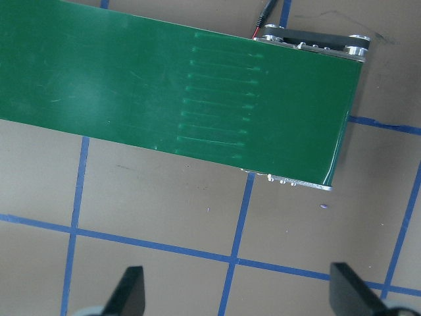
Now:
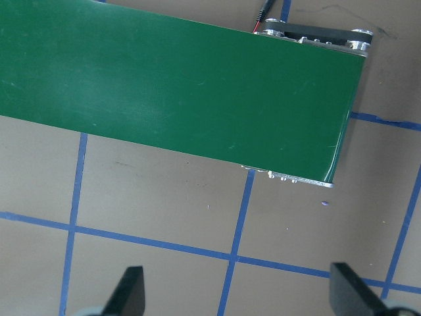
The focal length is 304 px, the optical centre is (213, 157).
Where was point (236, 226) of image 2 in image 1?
[236, 228]
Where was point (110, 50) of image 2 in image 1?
[112, 55]
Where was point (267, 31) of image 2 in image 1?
[266, 36]
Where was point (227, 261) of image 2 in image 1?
[227, 264]
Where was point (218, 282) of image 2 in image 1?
[218, 285]
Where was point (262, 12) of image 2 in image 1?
[261, 17]
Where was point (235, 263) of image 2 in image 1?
[235, 265]
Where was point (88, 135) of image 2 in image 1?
[90, 139]
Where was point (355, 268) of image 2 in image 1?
[354, 270]
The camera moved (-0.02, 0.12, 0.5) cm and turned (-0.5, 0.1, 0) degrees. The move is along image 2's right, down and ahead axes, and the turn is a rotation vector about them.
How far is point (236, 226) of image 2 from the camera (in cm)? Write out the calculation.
In image 1: (236, 228)
Lens distortion: small
With the camera's turn undone = (236, 228) rotated by (0.5, -0.1, 0) degrees = (235, 225)
Disparity in x = 235 - 236 = -1 px, too small to triangulate
Estimated depth ~ 45.1 cm
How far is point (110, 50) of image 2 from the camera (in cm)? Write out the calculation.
In image 1: (112, 55)
Lens distortion: small
With the camera's turn undone = (112, 55) rotated by (0.5, -0.1, 0) degrees = (111, 52)
Disparity in y = 52 - 50 = 2 px, too small to triangulate
Estimated depth ~ 35.0 cm
